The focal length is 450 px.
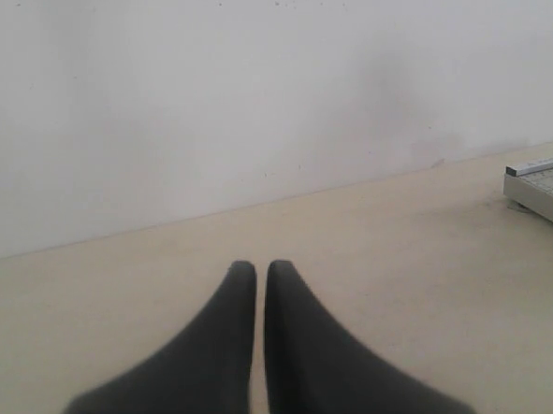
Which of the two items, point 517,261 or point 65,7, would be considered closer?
point 517,261

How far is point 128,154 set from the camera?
0.635m

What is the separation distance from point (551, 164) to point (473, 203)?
101 millimetres

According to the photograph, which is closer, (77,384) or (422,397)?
(422,397)

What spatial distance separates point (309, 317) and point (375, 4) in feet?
2.013

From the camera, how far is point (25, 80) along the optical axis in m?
0.569

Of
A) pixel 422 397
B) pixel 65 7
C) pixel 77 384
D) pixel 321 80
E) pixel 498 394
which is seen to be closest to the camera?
pixel 422 397

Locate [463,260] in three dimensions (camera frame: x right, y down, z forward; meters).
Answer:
(0.203, 0.058, 0.504)

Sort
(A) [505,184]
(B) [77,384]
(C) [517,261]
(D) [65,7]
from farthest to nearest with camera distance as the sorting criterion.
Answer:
(A) [505,184], (D) [65,7], (C) [517,261], (B) [77,384]

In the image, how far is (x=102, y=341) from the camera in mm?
479

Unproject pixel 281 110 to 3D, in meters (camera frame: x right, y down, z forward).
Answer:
(0.007, -0.140, 0.650)

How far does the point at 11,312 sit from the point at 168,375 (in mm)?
585

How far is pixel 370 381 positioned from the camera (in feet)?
0.222

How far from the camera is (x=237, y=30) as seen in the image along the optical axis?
0.592m

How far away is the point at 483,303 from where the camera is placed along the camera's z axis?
44.0cm

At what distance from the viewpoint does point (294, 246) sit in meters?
0.587

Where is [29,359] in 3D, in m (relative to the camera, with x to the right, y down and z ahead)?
(-0.257, 0.158, 0.472)

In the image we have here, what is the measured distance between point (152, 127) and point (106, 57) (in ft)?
0.351

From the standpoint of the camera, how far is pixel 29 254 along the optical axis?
2.252 ft

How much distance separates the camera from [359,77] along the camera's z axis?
25.63 inches

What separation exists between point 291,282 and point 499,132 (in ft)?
2.406

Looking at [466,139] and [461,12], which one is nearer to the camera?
[461,12]

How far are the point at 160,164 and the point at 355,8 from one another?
34.7cm
